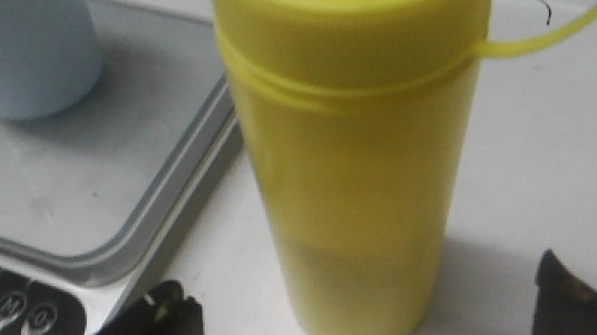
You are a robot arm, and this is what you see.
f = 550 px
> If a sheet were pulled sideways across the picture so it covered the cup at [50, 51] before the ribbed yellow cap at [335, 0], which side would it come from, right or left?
left
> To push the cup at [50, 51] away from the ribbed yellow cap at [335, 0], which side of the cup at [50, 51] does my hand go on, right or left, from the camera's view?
right
